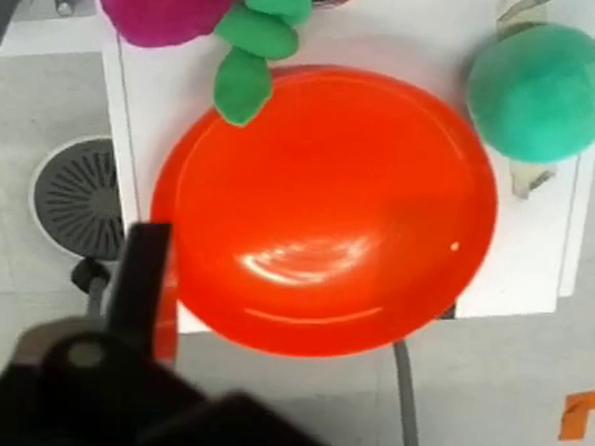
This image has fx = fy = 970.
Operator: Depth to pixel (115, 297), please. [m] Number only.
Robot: 0.131
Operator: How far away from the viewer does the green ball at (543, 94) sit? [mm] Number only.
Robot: 445
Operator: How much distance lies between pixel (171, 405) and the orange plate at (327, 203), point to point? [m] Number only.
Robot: 0.430
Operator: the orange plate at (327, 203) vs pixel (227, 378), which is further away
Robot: pixel (227, 378)
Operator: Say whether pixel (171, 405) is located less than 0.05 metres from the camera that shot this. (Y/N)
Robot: N
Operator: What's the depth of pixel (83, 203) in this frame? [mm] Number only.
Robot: 1489
